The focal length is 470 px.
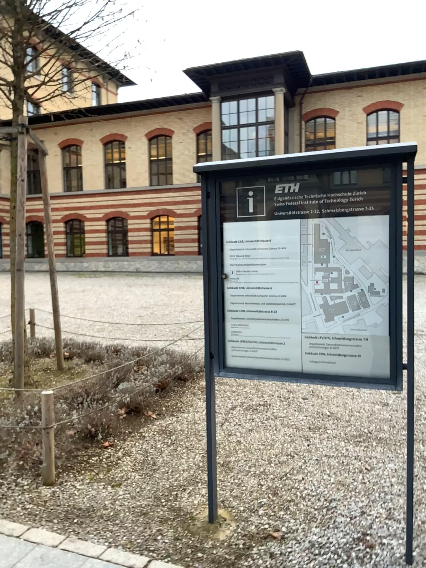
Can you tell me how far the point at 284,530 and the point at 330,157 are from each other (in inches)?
77.4

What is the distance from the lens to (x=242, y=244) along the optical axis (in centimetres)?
253

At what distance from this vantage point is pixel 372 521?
2.64 m

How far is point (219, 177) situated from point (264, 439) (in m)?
2.12

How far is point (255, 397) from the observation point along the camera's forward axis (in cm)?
455

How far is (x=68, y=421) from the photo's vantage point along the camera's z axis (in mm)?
3568

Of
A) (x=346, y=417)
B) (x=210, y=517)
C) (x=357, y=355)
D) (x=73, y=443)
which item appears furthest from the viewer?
(x=346, y=417)

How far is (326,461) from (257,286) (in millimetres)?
1566

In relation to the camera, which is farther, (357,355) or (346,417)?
(346,417)

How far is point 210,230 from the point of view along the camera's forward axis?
102 inches

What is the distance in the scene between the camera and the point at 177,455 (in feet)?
11.2

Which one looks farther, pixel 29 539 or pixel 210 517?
pixel 210 517

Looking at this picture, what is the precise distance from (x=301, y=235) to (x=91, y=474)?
207cm

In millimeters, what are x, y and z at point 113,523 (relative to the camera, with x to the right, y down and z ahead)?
(-545, 1354, 2613)

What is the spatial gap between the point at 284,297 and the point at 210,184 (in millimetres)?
719

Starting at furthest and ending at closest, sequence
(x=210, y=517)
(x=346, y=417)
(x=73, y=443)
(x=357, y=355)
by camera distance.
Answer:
(x=346, y=417), (x=73, y=443), (x=210, y=517), (x=357, y=355)

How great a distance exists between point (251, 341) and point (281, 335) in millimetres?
174

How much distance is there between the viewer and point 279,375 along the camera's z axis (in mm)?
2461

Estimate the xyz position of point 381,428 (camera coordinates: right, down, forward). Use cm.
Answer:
(139, 123, 389)

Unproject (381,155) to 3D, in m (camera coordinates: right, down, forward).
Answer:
(0.78, -0.56, 2.18)

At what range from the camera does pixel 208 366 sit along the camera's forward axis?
2578 mm

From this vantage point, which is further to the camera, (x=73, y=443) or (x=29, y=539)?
(x=73, y=443)

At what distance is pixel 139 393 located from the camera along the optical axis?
4391mm
